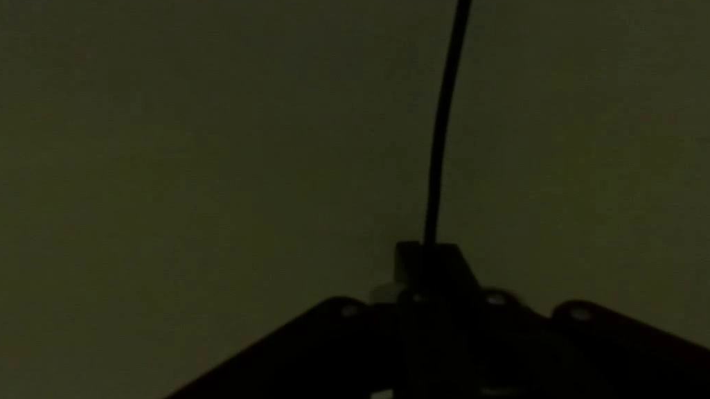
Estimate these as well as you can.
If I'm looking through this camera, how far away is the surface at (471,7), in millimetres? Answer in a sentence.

Measured from the camera, the surface at (471,7) is 153 mm away.

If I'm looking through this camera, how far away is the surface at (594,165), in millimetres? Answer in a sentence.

Measured from the camera, the surface at (594,165) is 176 mm away.

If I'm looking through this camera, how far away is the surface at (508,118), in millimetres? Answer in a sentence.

Measured from the camera, the surface at (508,118) is 167 mm away.

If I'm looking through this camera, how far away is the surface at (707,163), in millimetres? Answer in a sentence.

Measured from the camera, the surface at (707,163) is 178 mm away.

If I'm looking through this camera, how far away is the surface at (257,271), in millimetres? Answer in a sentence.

Measured from the camera, the surface at (257,271) is 182 mm away.

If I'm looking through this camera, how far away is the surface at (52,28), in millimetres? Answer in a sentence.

Measured from the camera, the surface at (52,28) is 146 mm away.

